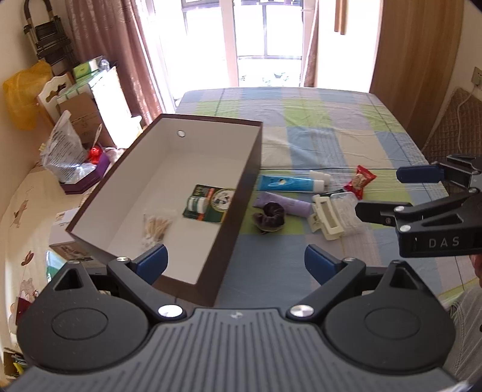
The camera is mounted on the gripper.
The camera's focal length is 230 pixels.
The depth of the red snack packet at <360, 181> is 43.4 centimeters.
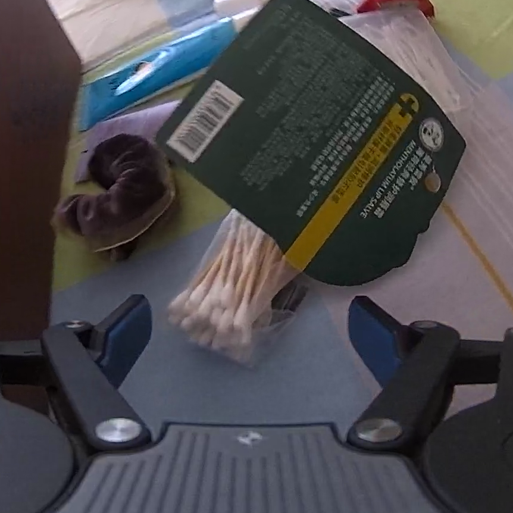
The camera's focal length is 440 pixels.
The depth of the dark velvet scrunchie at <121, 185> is 18.8 centimeters.
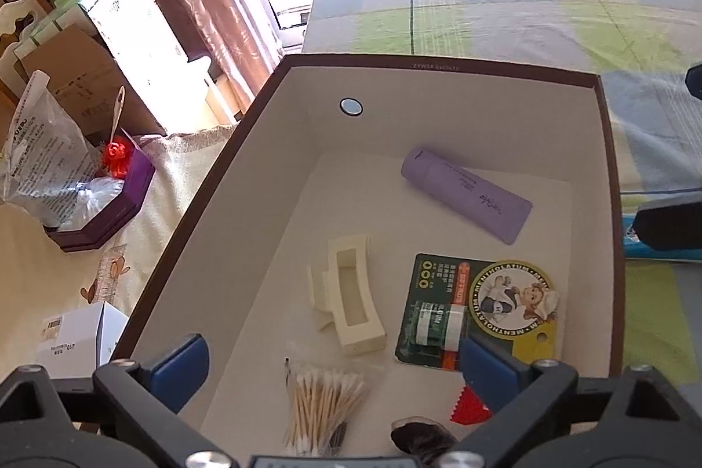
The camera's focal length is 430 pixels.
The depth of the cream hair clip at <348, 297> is 30.8 centimeters.
